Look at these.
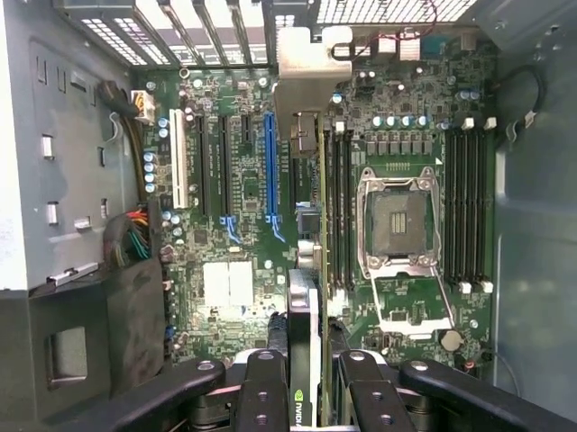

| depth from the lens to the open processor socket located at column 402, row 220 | 32.8 cm |
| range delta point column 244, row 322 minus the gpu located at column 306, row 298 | 19.4 cm |
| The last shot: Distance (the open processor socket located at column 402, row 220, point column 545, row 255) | 11.2 cm |
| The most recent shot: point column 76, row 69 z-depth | 23.2 cm |
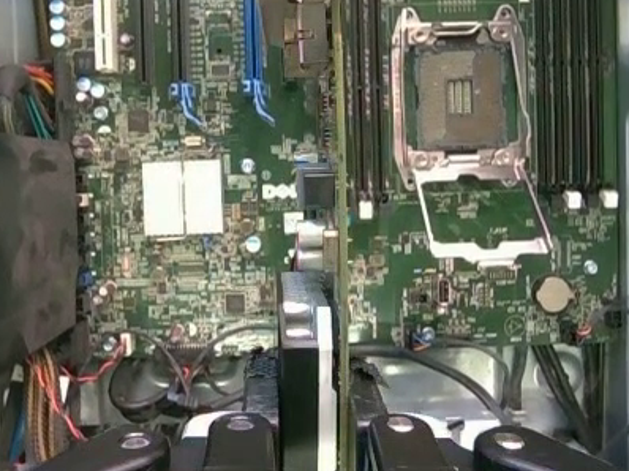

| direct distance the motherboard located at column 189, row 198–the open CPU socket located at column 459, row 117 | 15.9 cm |
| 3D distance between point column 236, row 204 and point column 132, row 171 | 6.2 cm |
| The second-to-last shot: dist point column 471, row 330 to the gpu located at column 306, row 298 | 27.3 cm |
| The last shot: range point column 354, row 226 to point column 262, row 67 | 10.4 cm |
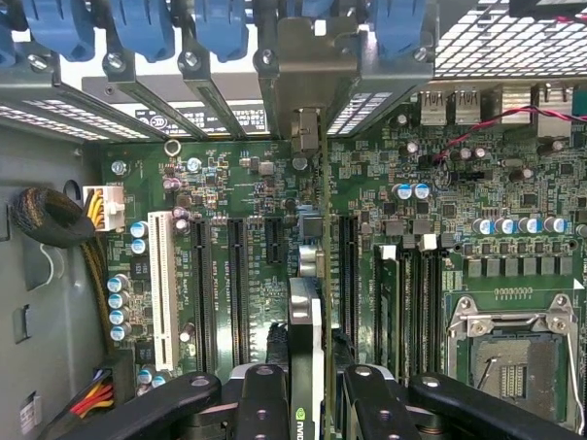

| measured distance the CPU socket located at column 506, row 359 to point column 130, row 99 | 23.5 cm |
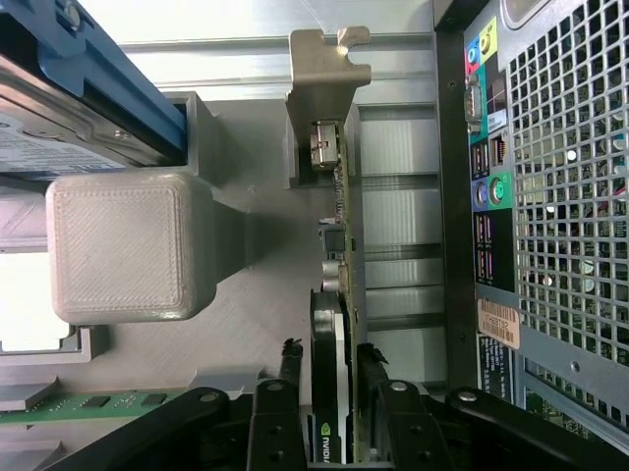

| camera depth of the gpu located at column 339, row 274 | 14.0 cm |
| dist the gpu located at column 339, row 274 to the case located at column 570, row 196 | 8.4 cm |
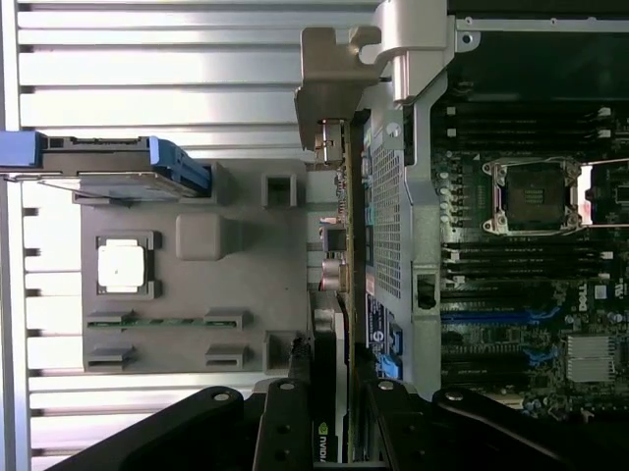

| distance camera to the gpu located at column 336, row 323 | 13.6 cm |
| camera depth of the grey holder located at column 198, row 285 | 37.8 cm |
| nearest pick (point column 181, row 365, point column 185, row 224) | point column 185, row 224 |
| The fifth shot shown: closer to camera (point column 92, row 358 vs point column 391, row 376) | point column 391, row 376 |
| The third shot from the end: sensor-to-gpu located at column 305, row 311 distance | 13.0 cm |
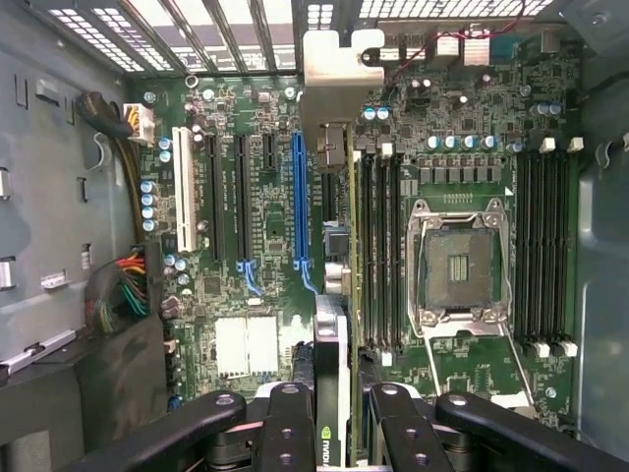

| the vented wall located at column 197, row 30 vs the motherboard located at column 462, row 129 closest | the vented wall |
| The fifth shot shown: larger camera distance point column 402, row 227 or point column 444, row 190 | point column 444, row 190 |
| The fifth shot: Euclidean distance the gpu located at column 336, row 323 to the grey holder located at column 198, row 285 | 27.0 cm |
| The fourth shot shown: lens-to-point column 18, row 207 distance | 20.5 cm |
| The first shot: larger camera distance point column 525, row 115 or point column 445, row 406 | point column 525, row 115 |
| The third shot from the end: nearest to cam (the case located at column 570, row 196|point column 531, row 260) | the case located at column 570, row 196 |
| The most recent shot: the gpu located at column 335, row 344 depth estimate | 13.3 cm |
